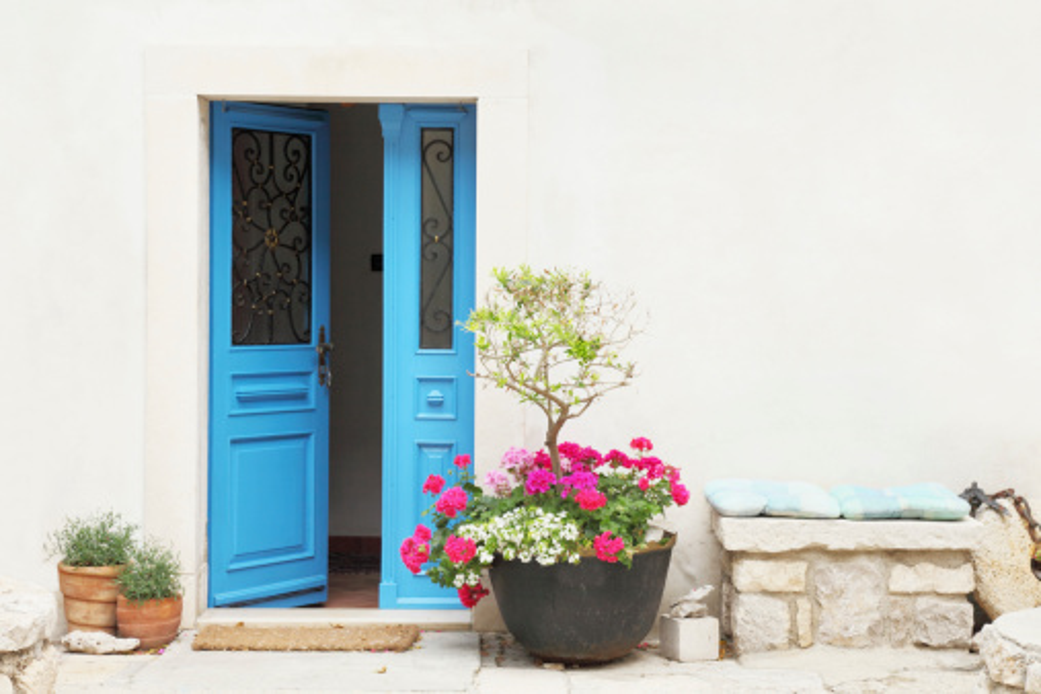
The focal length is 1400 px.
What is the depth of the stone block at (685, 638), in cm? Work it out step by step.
Opposite edges: (659, 638), (720, 638)
Real span ≈ 25.7 cm
Span in pixels = 720 - 659 = 61 px
Distance from the camera = focal length · real span / span in pixels = 1400 · 25.7 / 61 = 589.8 cm
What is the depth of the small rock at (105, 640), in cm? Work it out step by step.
Opposite edges: (61, 640), (139, 647)
Real span ≈ 33.2 cm
Span in pixels = √((139 - 61)² + (647 - 640)²) = 78 px
Distance from the camera = focal length · real span / span in pixels = 1400 · 33.2 / 78 = 595.9 cm
